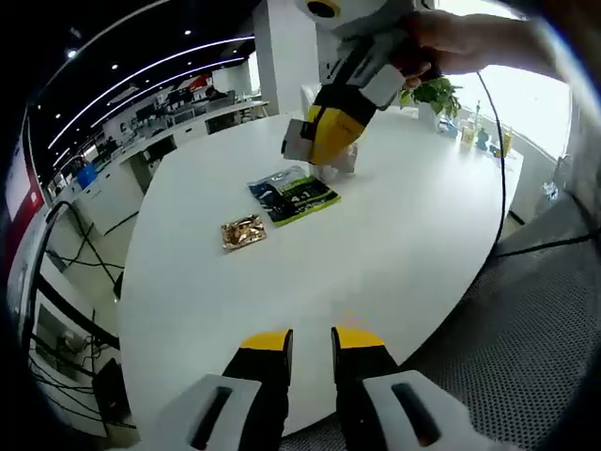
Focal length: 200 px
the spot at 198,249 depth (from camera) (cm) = 26.6
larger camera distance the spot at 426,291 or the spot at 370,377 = spot at 426,291
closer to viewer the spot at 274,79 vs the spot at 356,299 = spot at 356,299
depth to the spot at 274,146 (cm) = 54.8
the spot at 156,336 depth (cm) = 16.5
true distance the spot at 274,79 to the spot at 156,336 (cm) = 282.4
